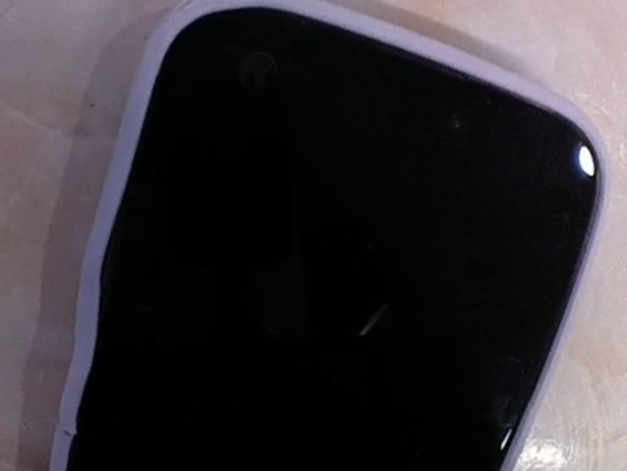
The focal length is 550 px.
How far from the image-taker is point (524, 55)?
0.088 metres

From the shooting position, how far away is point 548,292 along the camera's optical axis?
0.088 m

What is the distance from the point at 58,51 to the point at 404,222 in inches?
2.36

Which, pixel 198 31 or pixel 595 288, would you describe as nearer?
pixel 198 31

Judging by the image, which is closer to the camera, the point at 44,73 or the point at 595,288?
the point at 44,73

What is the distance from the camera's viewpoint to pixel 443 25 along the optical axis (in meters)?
0.085

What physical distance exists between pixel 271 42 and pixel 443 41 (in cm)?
3.0

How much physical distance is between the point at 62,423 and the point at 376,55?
0.079m

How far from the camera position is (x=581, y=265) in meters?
0.089

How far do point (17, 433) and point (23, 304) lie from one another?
0.083ft

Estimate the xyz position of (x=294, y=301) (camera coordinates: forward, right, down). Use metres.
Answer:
(0.082, -0.003, 0.010)

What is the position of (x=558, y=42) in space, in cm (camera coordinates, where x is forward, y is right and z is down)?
(8.8, 4.5, -3.5)

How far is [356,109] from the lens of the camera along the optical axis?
0.256 ft

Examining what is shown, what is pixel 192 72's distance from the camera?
0.242 feet

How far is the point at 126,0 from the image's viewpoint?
7.6 cm

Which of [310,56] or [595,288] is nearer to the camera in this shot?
[310,56]

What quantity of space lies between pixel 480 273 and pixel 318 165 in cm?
3.1

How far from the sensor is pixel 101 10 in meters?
0.076

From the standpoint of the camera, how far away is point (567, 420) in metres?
0.101

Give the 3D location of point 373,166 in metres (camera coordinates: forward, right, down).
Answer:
(0.080, 0.009, -0.010)

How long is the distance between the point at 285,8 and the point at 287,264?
0.123 ft
